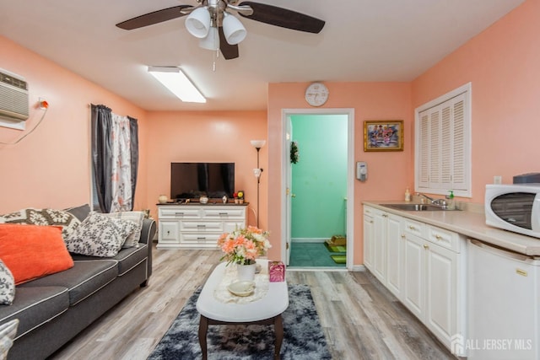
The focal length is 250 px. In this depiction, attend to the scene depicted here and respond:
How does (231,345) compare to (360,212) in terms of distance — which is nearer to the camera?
(231,345)

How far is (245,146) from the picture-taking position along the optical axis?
15.7ft

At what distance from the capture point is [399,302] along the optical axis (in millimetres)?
2539

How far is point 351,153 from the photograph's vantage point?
3396 mm

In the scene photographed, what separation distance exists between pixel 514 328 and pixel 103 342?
263 centimetres

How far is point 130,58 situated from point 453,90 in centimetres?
337

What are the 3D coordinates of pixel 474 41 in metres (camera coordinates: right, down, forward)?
(1.85, -1.25, 2.28)

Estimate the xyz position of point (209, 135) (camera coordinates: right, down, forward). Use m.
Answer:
(-1.16, -0.86, 4.83)

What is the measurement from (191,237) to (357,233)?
274 centimetres

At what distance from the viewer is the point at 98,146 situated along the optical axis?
3.42m

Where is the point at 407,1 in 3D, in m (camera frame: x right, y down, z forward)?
(0.99, -1.29, 1.81)

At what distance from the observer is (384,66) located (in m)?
2.88

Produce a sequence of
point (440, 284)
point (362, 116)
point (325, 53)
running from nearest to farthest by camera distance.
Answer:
point (440, 284)
point (325, 53)
point (362, 116)

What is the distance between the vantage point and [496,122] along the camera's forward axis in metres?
2.07

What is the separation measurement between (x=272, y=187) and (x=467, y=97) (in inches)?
89.6

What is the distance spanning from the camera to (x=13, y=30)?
2168 mm

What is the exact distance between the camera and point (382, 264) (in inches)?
109

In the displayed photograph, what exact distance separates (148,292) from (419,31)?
12.1 feet

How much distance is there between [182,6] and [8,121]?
6.88 ft

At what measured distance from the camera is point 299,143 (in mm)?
4883

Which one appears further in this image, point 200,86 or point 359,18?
point 200,86

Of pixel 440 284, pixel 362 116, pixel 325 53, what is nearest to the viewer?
pixel 440 284
